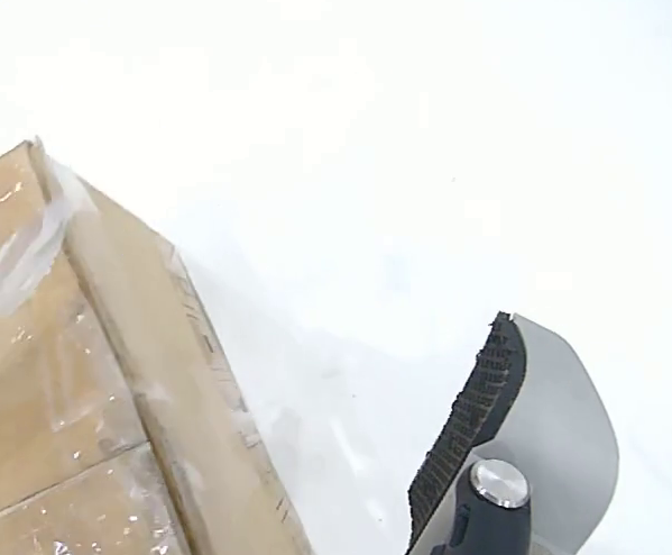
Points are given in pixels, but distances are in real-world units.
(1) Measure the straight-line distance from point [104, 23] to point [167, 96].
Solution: That's roughly 8.2 centimetres.
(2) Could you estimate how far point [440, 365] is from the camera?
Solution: 31.5 centimetres from the camera.
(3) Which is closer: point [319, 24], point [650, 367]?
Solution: Point [650, 367].
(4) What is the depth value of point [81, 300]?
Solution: Maybe 16.8 centimetres.
